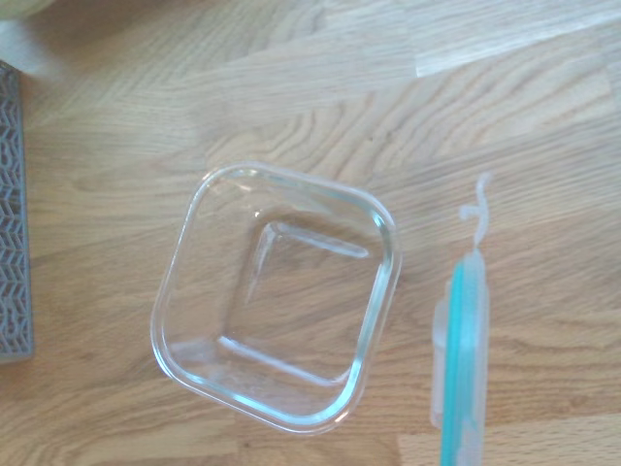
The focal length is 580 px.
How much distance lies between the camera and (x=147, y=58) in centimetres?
42.7

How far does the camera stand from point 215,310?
0.379m

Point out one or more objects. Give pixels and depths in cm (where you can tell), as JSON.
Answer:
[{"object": "empty container", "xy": [277, 296], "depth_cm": 36.5}, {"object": "lid", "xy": [464, 358]}]

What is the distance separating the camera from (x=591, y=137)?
31.5 cm

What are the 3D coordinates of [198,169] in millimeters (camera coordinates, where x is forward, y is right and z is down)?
(399, -82, -46)

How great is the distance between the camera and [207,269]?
385 mm

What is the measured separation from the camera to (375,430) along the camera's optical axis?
1.091ft

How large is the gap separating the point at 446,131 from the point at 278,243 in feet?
0.404

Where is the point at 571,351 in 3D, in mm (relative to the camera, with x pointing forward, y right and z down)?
(303, 131, 60)

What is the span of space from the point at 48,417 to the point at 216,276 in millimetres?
162

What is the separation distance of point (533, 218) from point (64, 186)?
0.330 m

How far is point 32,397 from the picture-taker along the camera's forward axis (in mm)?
420

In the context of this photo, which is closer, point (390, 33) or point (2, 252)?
point (390, 33)

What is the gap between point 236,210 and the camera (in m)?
0.384

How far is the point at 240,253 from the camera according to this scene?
0.378 metres

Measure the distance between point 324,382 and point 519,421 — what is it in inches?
4.31

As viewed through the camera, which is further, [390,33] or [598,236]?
[390,33]

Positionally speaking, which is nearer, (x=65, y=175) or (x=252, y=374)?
(x=252, y=374)
